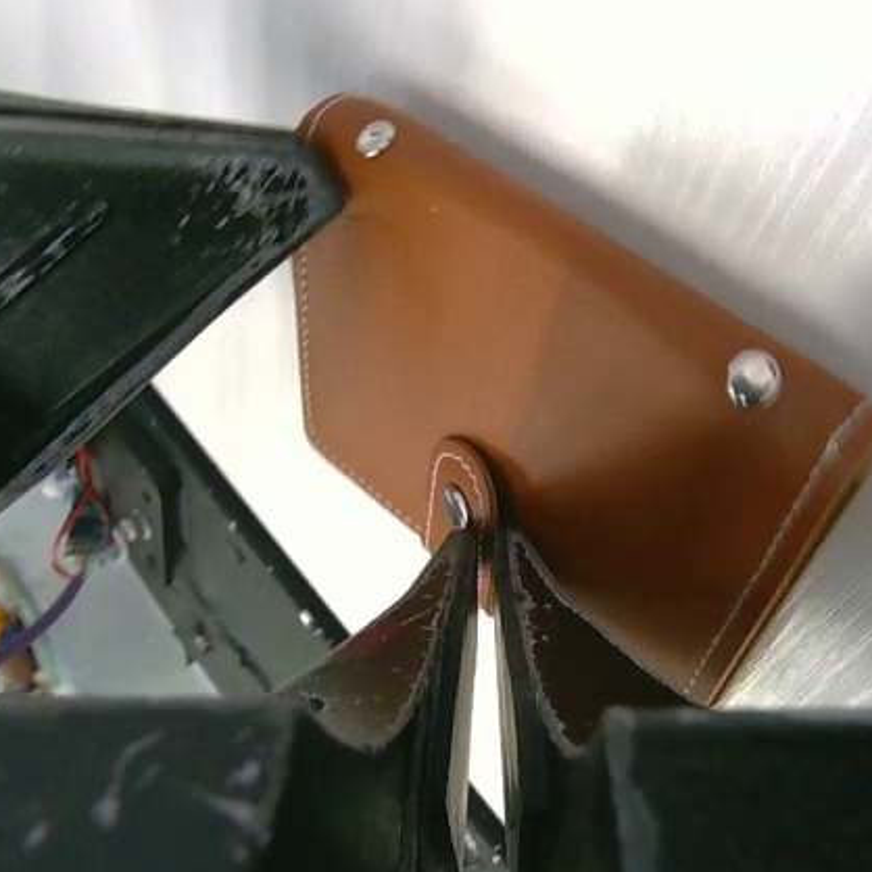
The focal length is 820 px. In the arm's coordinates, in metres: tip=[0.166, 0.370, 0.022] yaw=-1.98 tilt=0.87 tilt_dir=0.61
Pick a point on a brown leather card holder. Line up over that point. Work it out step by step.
Brown leather card holder: at (464, 311)
Where the gripper would land: (539, 515)
Gap right in the image ≈ -0.005 m
Gap up in the image ≈ 0.042 m
Image right, in the arm's axes = (cos(yaw), sin(yaw)) = (cos(-1.98), sin(-1.98)) = (-0.398, -0.917)
Image up, in the arm's axes = (-sin(yaw), cos(yaw)) = (0.917, -0.398)
Move = gap right × image right + gap up × image up = -0.005 × (-0.398, -0.917) + 0.042 × (0.917, -0.398) = (0.041, -0.012) m
New position = tip + move = (0.166, 0.370) + (0.041, -0.012) = (0.207, 0.358) m
Length of the move = √(0.041² + (-0.012)²) = 0.043 m
Lined up before moving (within 0.02 m)? 0.043 ≥ 0.02, so no
